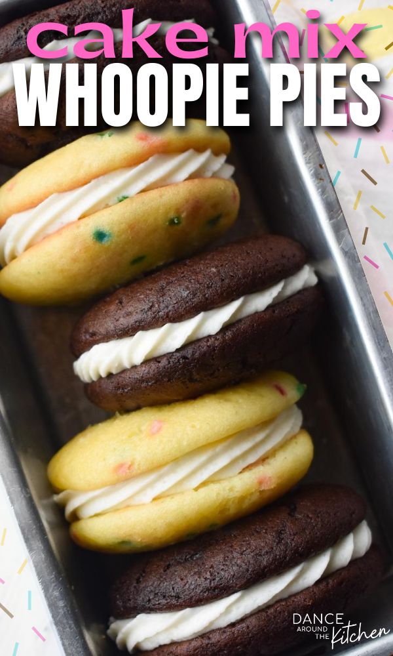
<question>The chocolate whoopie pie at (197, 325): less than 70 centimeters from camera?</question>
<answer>yes</answer>
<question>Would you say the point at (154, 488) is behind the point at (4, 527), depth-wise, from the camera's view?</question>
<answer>no</answer>
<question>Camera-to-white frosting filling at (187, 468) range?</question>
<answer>Roughly 28.0 centimeters.</answer>
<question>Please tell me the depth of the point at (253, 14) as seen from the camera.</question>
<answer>Maybe 29.7 centimeters.</answer>
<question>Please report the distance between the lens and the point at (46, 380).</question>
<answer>Roughly 33.5 centimeters from the viewpoint.</answer>
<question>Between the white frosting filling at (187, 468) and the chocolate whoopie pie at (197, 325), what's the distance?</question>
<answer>Straight line: 4.0 centimeters.</answer>
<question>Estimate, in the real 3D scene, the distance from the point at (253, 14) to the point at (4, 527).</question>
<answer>They're about 17.7 centimeters apart.</answer>
